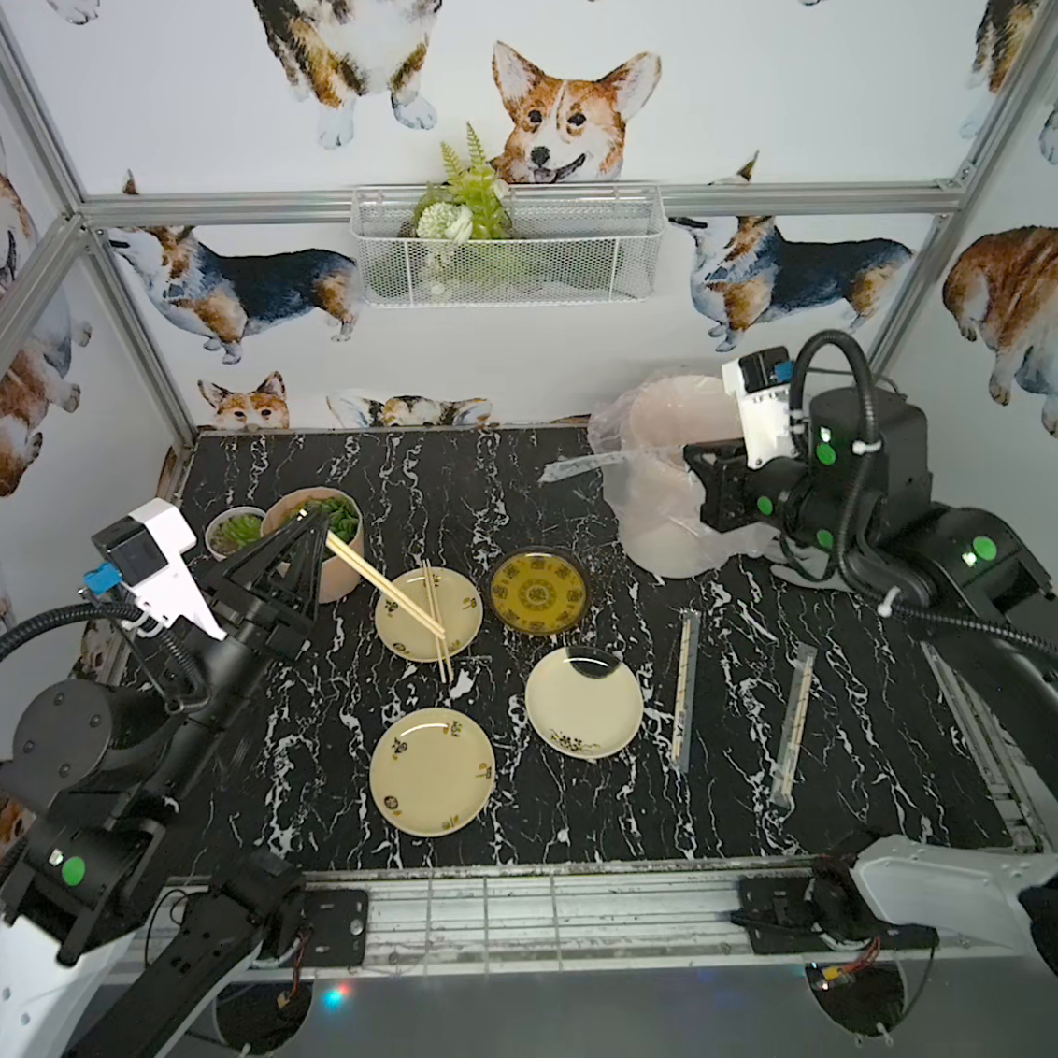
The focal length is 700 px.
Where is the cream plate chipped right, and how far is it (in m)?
(605, 711), 0.897 m
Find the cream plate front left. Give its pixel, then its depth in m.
(430, 765), 0.857 m
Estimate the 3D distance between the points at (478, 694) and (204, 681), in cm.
53.2
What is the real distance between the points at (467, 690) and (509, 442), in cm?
46.2
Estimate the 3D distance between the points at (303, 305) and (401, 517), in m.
0.369
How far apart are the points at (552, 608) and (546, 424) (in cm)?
39.7
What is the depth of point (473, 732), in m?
0.878
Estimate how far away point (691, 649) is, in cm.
96.6
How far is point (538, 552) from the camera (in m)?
1.069
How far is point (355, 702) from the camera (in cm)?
92.3
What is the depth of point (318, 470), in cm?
118.9
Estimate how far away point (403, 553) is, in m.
1.073
